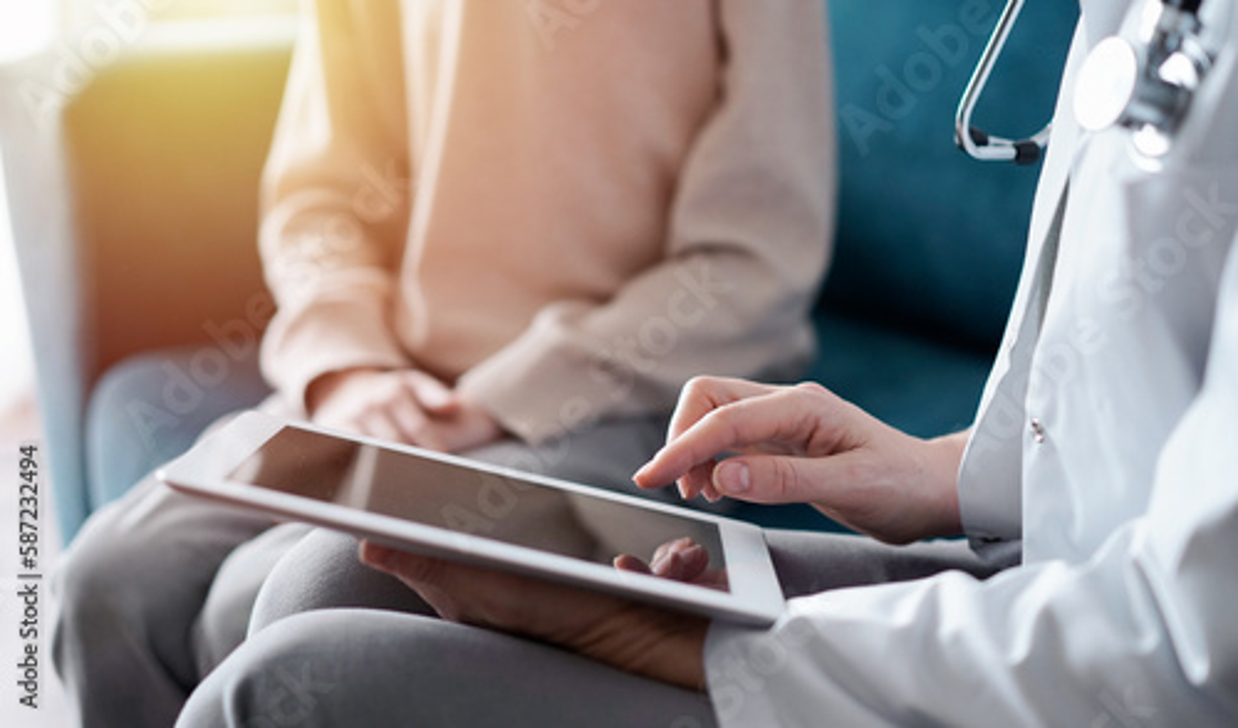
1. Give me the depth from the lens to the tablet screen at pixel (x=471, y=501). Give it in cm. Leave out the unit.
77.7
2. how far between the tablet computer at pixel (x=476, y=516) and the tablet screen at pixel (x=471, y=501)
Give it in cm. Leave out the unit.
2.0
